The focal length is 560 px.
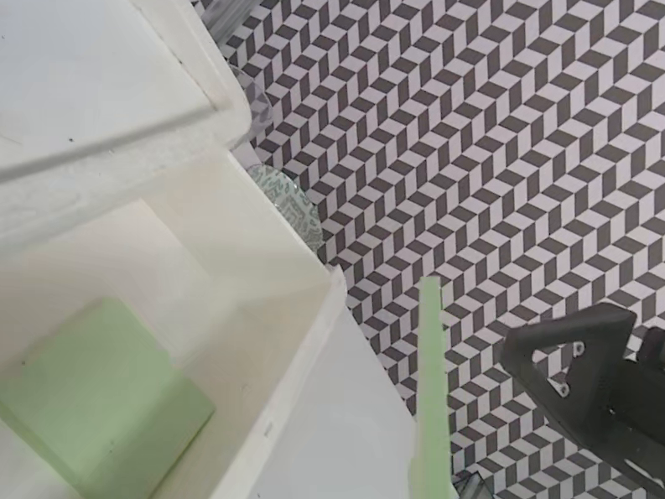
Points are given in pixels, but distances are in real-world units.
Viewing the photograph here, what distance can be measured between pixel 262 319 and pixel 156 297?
0.071 meters

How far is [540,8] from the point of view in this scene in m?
0.654

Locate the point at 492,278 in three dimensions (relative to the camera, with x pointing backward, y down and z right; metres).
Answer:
(-0.738, 0.038, 0.222)

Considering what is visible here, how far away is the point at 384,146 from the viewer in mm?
784

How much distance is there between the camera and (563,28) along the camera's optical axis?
644mm

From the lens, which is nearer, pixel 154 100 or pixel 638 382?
pixel 638 382

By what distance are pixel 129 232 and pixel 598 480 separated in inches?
25.80

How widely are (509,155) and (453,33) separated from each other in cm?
16.6

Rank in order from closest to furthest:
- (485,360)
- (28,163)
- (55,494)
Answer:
1. (28,163)
2. (55,494)
3. (485,360)

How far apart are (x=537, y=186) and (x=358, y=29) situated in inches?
12.48

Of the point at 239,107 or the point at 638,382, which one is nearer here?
the point at 638,382

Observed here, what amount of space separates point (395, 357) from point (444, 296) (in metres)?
0.119

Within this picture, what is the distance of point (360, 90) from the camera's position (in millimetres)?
787

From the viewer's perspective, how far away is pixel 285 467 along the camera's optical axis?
22.71 inches

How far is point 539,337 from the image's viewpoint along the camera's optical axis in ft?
0.815

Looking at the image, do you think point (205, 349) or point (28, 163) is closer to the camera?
point (28, 163)

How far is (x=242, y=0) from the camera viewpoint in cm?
82.8

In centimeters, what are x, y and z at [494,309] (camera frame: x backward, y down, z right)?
(-74.2, 7.7, 22.5)

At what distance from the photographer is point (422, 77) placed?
742 millimetres

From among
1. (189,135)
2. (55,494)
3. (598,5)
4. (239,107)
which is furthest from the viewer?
(598,5)

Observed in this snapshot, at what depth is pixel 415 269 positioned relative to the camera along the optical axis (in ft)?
2.592

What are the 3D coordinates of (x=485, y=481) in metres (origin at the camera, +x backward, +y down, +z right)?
(-0.784, 0.310, 0.222)

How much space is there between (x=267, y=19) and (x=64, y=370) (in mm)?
674
